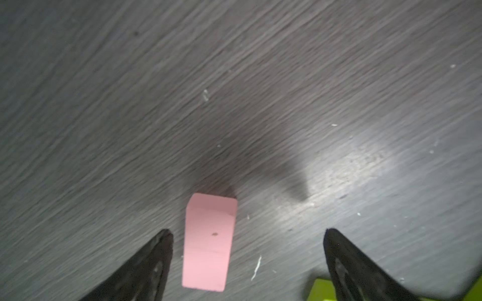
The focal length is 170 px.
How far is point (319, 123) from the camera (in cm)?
9.5
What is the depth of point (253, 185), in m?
0.106
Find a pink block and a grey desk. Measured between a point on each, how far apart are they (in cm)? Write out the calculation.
Pink block: at (208, 245), depth ≈ 9.7 cm
Grey desk: at (235, 78), depth ≈ 8.9 cm
Difference in the image plane ≈ 8.9 cm
Depth difference = 9.7 - 8.9 = 0.8 cm
Total distance = sqrt(difference in the image plane^2 + depth difference^2) = sqrt(8.9^2 + 0.8^2) = 8.9 cm
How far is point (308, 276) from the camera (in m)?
0.126
